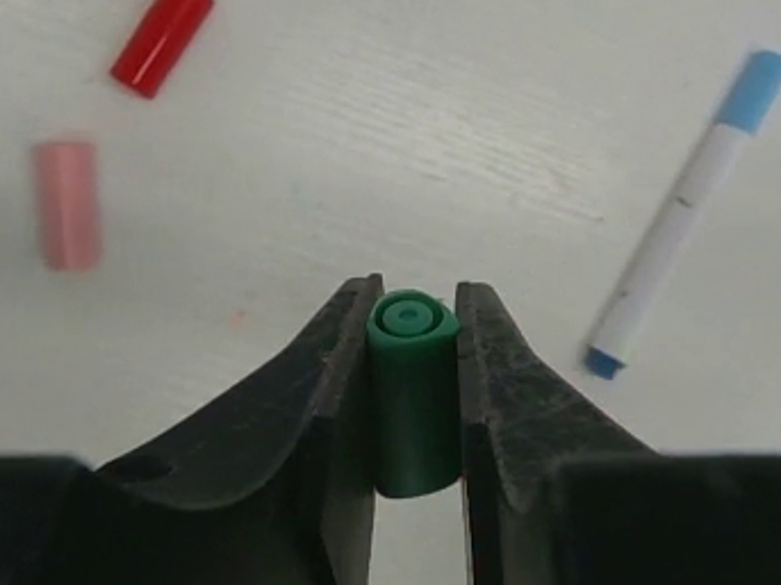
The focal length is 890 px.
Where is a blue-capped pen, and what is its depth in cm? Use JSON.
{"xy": [686, 215], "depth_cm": 29.1}
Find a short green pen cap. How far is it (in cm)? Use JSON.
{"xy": [408, 381], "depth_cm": 12.0}
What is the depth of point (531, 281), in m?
0.276
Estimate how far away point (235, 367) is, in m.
0.241
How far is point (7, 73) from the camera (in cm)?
21.0
